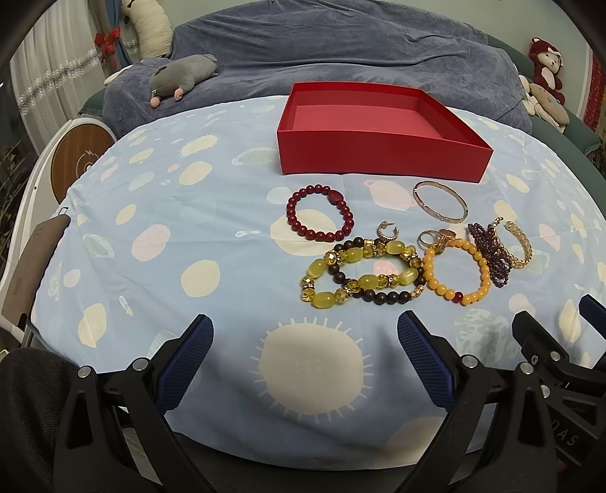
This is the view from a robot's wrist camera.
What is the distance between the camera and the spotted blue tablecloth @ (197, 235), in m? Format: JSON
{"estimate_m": 0.192}
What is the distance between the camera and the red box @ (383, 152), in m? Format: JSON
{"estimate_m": 0.207}
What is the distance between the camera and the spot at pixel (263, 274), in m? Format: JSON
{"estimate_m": 0.164}
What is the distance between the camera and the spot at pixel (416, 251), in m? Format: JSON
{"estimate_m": 0.168}
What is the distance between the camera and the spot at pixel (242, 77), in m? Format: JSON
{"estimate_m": 0.859}
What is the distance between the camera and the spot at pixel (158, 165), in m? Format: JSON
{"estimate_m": 0.289}
